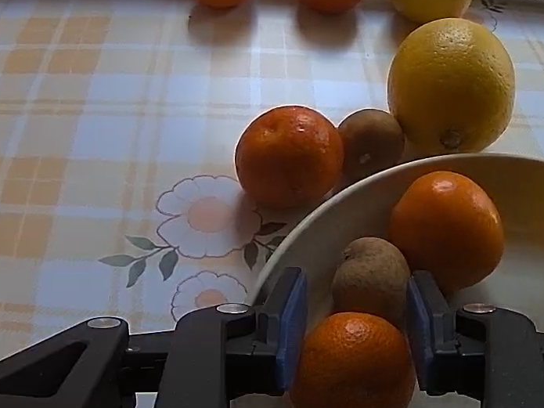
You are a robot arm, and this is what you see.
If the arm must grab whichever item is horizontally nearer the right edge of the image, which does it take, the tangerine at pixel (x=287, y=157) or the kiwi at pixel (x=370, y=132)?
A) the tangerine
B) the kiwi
B) the kiwi
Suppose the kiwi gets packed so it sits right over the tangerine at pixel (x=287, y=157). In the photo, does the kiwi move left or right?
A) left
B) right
A) left
